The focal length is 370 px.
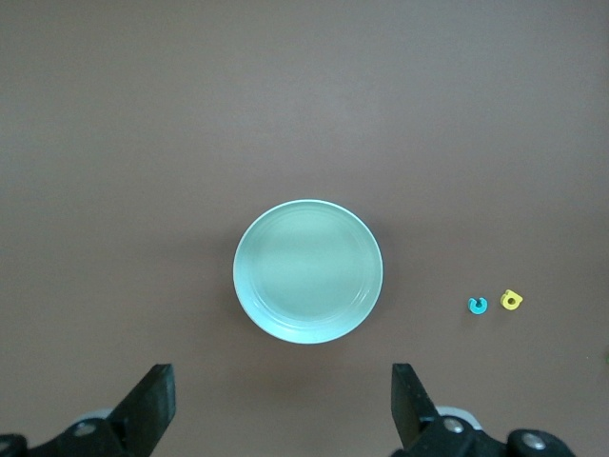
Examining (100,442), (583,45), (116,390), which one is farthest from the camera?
(116,390)

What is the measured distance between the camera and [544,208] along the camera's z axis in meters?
0.503

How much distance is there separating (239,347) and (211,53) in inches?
15.76

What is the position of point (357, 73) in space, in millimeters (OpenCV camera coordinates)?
(64, -203, 470)

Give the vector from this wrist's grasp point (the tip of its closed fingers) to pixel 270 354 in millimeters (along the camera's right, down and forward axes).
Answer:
(-43, 115, 372)

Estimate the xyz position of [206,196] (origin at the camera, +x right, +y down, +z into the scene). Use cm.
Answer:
(-13.6, -4.8, 49.5)

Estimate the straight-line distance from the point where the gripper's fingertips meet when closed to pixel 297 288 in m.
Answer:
0.351

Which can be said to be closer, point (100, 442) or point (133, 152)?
point (100, 442)

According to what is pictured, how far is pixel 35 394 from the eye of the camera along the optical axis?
543 mm

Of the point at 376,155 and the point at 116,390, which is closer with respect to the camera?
the point at 376,155

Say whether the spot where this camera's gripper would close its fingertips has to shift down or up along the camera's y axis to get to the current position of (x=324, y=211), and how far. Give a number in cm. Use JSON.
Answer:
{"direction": "up", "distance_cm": 9.0}

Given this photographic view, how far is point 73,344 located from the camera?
53.0cm

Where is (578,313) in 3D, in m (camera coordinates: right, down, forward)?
(0.393, 0.118, 0.530)

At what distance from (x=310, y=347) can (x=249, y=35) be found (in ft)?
1.401

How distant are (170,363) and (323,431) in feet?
0.825

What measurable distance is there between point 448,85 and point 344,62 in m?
0.138

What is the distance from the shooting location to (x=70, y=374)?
538 mm

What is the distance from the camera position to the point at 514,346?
21.19 inches

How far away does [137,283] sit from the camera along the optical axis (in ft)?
1.689

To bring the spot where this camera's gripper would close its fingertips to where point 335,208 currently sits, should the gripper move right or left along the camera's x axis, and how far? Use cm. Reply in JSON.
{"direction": "right", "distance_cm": 4.6}

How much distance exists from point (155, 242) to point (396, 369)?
1.440ft

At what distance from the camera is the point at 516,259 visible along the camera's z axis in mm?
515

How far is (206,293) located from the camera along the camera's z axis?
519 millimetres

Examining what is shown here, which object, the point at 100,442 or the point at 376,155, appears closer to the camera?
the point at 100,442

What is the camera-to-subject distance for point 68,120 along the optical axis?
0.476 meters

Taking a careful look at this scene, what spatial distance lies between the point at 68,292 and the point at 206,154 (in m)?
0.279

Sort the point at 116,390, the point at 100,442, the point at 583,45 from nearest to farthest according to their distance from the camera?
the point at 100,442 → the point at 583,45 → the point at 116,390
